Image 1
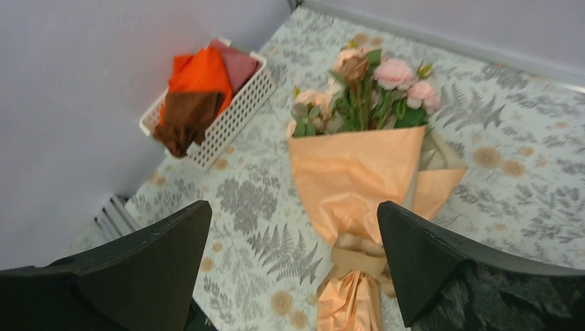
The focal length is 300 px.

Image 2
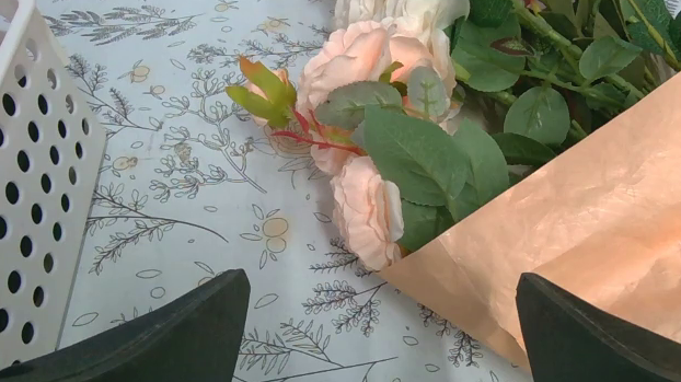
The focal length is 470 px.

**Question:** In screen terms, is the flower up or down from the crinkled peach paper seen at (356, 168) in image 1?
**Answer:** Up.

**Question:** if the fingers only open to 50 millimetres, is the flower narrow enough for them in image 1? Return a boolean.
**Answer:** False

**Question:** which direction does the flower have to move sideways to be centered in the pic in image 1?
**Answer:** Left.

